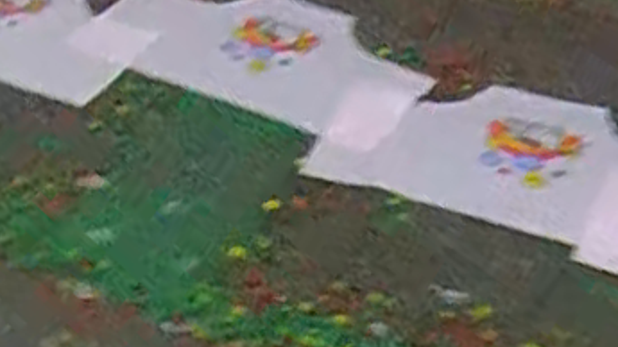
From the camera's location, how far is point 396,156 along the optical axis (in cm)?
87.5

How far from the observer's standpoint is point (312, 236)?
79.5 centimetres

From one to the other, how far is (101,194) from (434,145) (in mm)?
269

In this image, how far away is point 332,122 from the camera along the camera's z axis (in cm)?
91.1

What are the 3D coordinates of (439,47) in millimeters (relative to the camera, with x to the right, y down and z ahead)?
(119, -114, 986)

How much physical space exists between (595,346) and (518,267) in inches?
3.19

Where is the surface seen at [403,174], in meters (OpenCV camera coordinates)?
(0.076, 0.001, 0.859)

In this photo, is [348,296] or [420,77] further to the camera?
[420,77]

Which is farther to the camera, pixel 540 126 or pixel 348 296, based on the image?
pixel 540 126

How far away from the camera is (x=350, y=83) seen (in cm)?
94.5

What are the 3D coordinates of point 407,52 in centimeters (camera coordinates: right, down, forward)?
(8.9, -10.8, 97.9)

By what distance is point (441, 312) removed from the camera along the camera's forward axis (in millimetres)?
735

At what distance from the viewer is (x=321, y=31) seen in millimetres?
1001

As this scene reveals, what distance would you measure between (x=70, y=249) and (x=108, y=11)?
0.312 metres

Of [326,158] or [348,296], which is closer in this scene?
[348,296]

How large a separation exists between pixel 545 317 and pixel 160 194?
307 millimetres

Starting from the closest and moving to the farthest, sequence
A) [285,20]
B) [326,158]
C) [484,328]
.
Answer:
[484,328] → [326,158] → [285,20]

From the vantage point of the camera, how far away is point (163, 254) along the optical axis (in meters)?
0.789

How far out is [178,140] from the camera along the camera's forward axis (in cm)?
88.5

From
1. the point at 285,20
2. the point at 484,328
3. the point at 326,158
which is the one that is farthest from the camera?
the point at 285,20

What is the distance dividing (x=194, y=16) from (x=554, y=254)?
41.9 centimetres

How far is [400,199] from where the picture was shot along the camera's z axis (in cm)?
82.5

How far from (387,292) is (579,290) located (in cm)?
13.6
